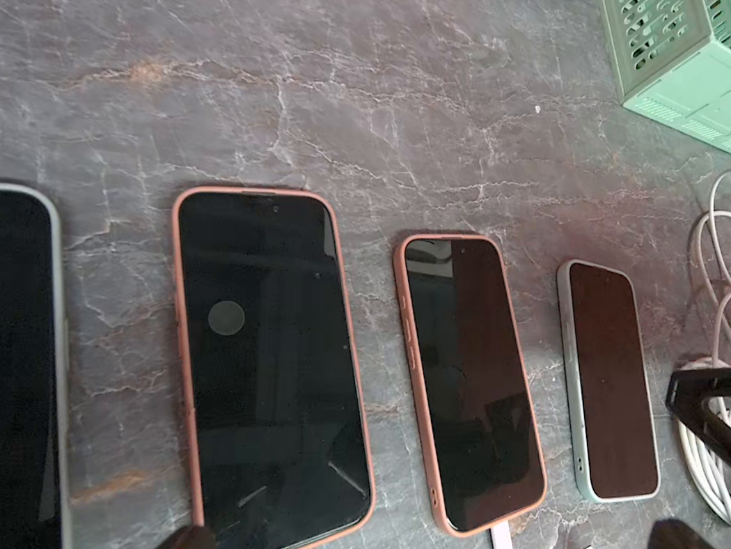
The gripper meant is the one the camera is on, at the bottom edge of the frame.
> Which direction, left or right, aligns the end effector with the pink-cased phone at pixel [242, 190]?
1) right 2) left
2
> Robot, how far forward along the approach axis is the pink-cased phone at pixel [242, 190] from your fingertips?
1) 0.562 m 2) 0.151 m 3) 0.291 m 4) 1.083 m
2
